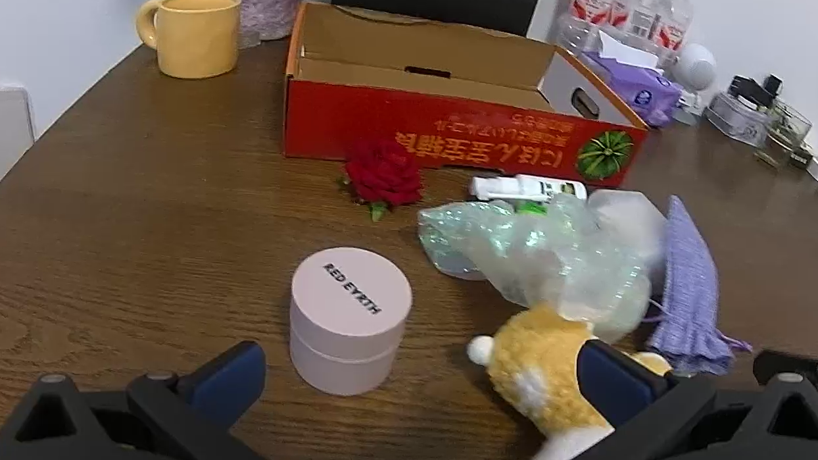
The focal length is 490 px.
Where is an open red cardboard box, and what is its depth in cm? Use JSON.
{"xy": [460, 125], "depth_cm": 39.2}
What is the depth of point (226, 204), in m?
0.326
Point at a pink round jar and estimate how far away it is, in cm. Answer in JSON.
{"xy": [352, 319], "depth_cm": 20.7}
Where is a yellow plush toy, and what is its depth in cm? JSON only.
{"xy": [542, 375], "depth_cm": 21.5}
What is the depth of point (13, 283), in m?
0.221
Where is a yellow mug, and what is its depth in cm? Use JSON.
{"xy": [197, 33], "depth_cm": 43.7}
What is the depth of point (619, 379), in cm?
11.1
